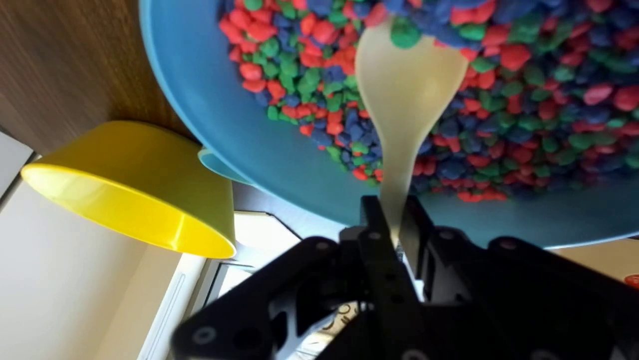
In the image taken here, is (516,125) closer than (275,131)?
Yes

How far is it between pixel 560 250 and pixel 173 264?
5.394 feet

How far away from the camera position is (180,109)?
13.5 cm

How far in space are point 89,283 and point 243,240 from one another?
1437mm

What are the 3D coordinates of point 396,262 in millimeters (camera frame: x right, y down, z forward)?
(21, 23, 104)

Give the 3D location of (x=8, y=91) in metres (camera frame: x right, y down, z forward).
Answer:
(-0.271, -0.078, 0.317)

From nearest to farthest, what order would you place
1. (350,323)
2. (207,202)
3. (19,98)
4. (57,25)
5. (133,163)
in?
1. (350,323)
2. (57,25)
3. (133,163)
4. (207,202)
5. (19,98)

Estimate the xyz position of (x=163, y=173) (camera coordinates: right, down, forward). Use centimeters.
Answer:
(-11.5, -0.6, 26.4)

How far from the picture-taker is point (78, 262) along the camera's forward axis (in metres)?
1.59

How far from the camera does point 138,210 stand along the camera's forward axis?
0.39 meters

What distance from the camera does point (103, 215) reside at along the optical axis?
371 mm

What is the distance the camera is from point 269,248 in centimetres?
56.0

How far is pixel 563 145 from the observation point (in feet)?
0.45

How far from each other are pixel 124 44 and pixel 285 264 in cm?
18.6

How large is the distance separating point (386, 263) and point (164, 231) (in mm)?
348

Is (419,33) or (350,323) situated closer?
(350,323)

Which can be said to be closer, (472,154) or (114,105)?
(472,154)

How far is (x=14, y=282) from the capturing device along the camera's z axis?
141.2cm

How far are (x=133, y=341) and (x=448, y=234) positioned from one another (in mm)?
1728

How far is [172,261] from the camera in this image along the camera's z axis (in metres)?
1.66

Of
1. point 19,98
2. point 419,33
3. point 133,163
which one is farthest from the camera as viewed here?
point 19,98

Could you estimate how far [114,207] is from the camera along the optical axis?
373 millimetres

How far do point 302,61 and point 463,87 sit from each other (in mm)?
60
